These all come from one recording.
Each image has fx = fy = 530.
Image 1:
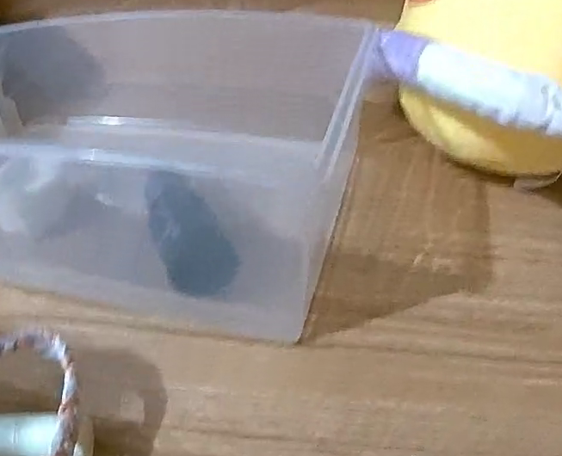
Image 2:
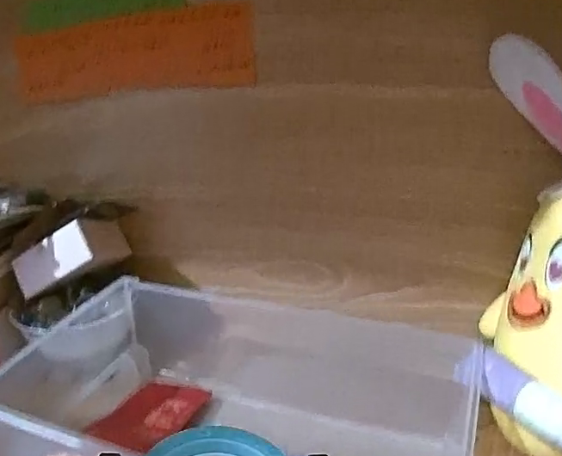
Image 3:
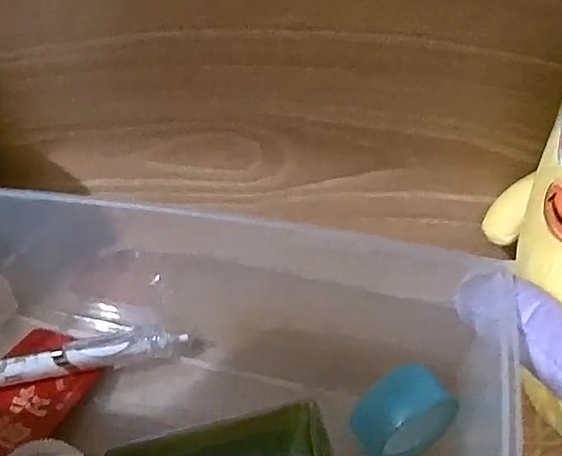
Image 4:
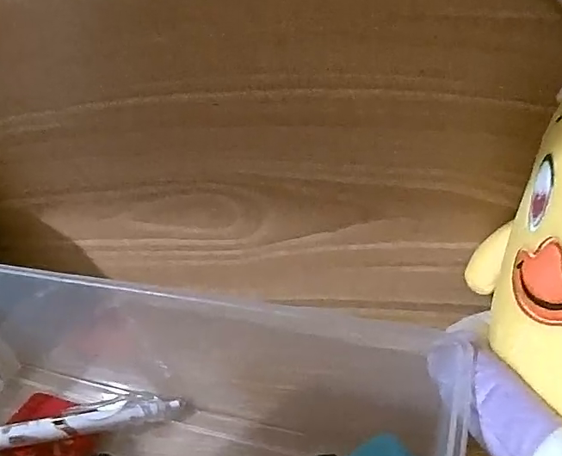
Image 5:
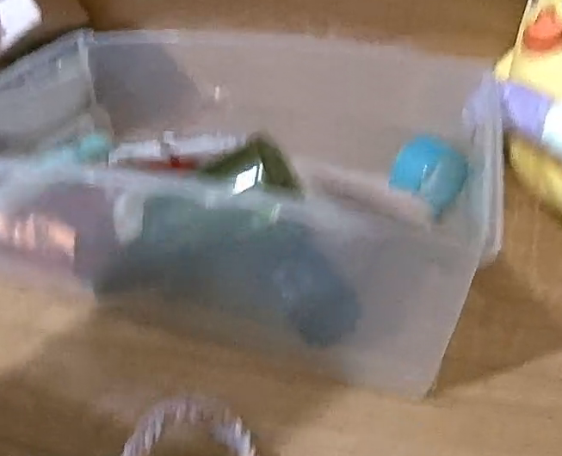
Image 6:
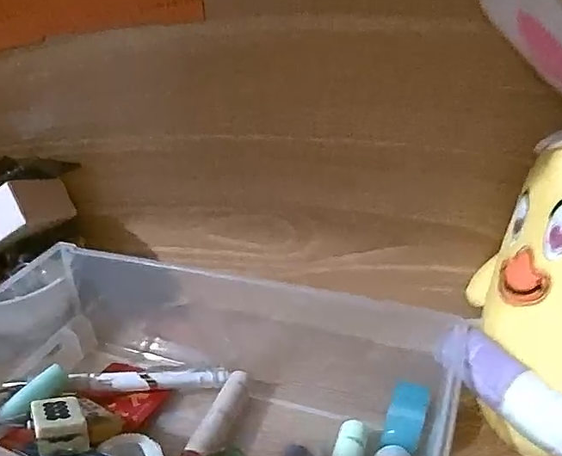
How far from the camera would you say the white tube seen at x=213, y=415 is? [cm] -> About 27.9cm.
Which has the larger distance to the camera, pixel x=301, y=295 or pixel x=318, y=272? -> Pixel x=318, y=272.
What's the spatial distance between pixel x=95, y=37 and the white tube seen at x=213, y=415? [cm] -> About 26.4cm.
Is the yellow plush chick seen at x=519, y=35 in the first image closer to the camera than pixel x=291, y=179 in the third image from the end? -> Yes.
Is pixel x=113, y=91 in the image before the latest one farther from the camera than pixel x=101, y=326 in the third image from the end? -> Yes.
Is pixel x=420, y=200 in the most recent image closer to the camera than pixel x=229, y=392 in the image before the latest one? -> No.
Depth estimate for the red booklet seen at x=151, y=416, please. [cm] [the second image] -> About 32.9cm.
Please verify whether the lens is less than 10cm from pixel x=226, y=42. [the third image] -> No.
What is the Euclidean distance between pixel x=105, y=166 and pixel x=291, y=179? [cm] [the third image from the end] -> About 10.5cm.
